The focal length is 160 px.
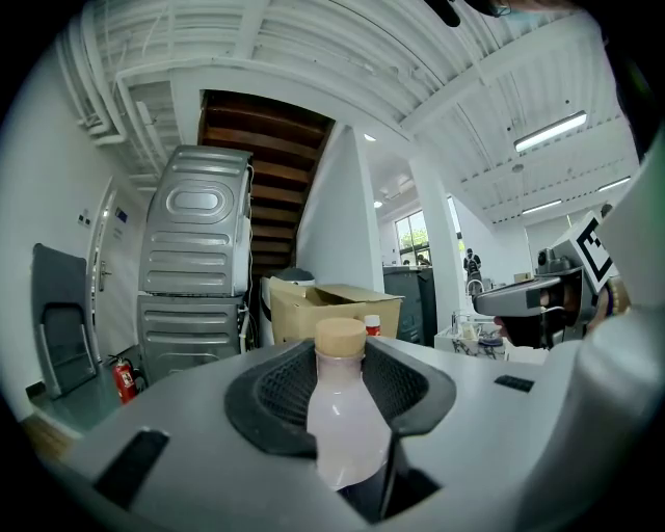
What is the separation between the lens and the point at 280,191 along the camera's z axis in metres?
1.688

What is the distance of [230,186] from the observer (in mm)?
691

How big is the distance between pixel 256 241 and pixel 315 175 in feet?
3.968

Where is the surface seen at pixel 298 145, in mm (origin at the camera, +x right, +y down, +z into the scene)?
(-363, -1237, 1393)

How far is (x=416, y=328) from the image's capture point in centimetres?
123.7

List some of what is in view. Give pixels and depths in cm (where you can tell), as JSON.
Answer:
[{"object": "bottle", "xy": [341, 427]}, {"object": "grey metal cabinet", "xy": [192, 270], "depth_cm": 56.7}]

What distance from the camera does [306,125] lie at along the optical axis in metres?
1.217

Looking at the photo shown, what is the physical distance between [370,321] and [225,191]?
3.022 feet

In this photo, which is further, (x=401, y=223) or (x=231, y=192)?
(x=401, y=223)

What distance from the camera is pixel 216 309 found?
60.0cm

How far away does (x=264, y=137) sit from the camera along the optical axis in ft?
3.967

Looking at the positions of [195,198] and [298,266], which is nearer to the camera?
[195,198]

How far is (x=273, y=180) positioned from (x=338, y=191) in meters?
0.744

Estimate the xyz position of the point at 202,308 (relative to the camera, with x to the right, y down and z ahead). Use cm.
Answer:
(-58.7, 19.7, 56.8)

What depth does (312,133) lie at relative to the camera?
1288mm

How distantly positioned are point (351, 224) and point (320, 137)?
102.8cm

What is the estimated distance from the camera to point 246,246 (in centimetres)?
84.3

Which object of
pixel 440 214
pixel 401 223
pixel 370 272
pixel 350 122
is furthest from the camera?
pixel 401 223
